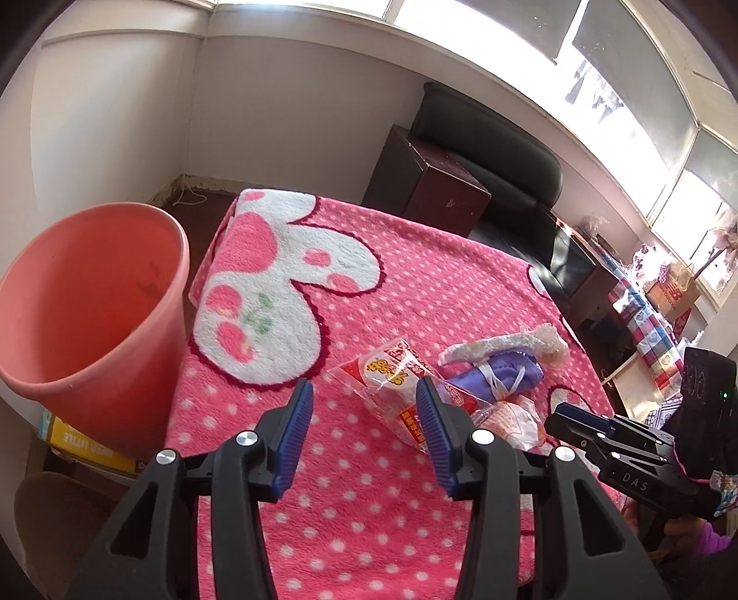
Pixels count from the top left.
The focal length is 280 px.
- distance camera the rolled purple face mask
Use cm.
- 21.1 centimeters
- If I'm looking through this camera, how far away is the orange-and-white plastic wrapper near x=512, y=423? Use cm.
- 17.5 centimeters
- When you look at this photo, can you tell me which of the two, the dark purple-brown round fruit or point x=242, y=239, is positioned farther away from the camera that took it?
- No dark purple-brown round fruit in this image
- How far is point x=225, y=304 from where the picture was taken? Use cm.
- 20.4 centimeters
